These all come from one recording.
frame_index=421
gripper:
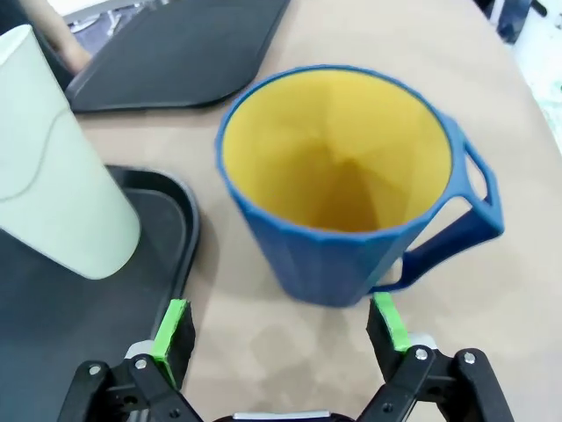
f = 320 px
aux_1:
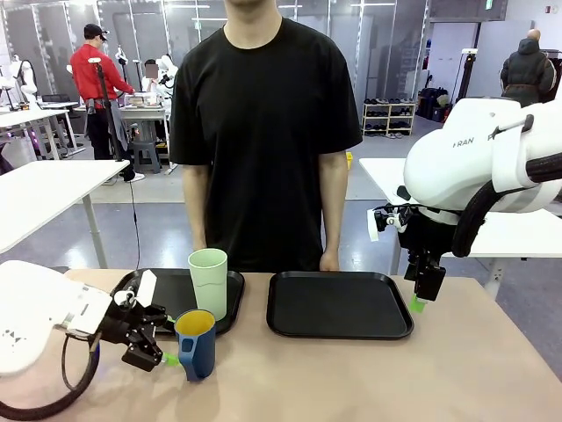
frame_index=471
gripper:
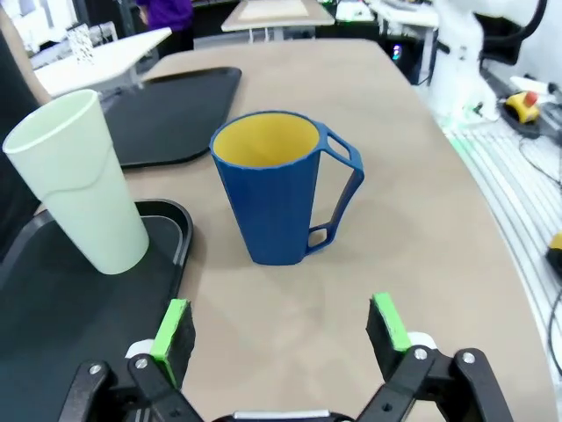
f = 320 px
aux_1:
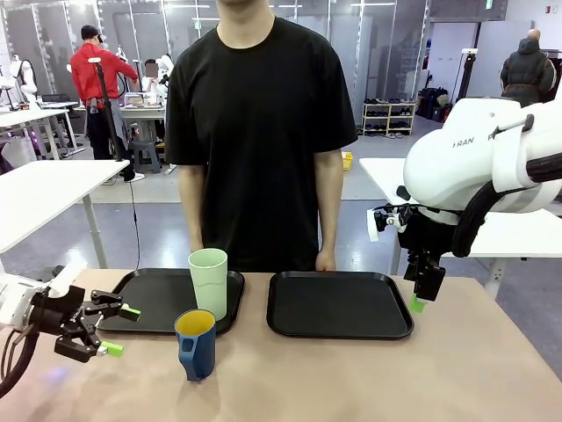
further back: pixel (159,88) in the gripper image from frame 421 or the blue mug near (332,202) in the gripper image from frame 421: pixel (159,88) in the gripper image from frame 421
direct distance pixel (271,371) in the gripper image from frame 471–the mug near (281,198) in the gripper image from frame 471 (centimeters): 13
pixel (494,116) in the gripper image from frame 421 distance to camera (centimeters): 26
